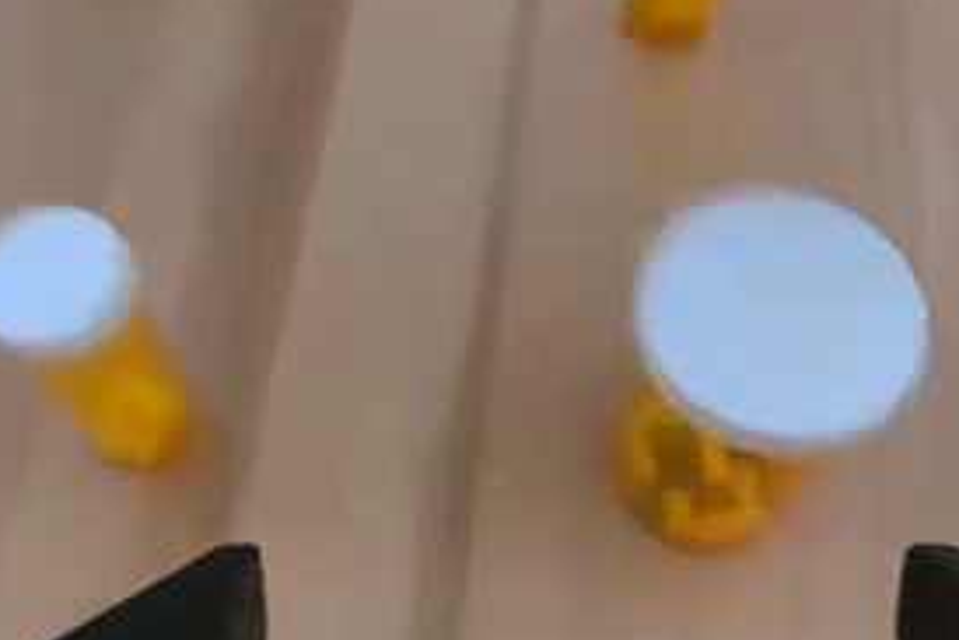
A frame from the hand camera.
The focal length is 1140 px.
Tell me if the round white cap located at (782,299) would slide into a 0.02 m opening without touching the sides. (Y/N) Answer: N
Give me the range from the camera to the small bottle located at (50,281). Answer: 18 cm
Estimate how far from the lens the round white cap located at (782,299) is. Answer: 18 cm
